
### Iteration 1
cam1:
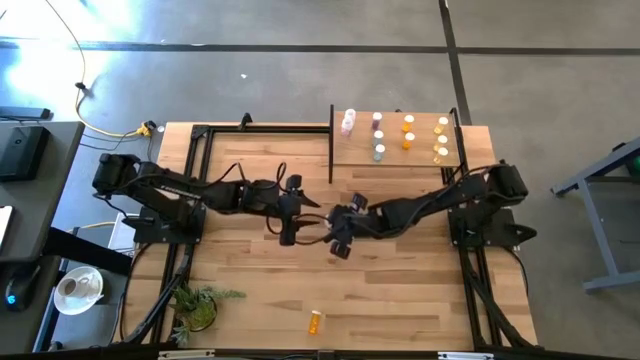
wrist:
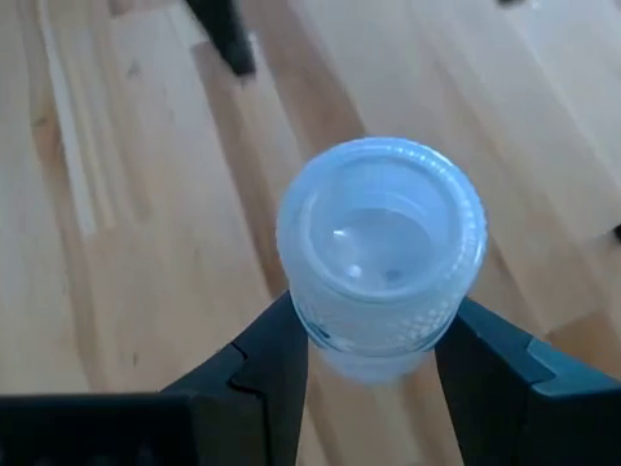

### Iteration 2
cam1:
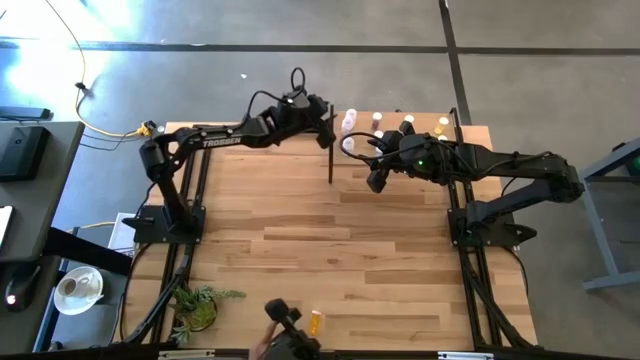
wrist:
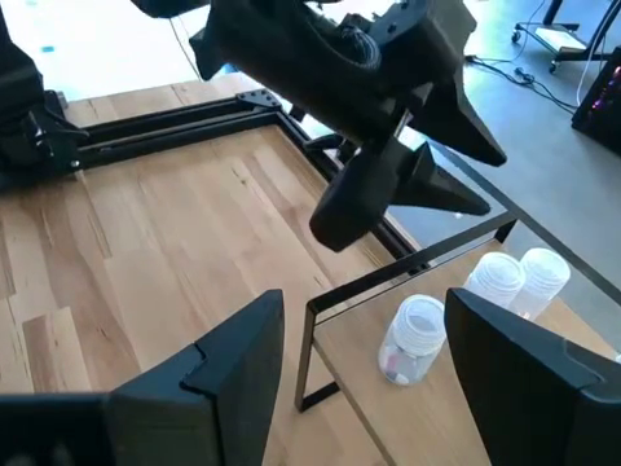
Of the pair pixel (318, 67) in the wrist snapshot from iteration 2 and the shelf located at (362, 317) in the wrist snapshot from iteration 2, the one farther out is the shelf located at (362, 317) in the wrist snapshot from iteration 2.
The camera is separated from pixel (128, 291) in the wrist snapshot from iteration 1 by 22.5cm.
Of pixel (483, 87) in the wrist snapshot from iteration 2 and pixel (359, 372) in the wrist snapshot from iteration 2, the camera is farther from pixel (483, 87) in the wrist snapshot from iteration 2.
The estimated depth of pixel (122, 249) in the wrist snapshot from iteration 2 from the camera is 51.6cm.
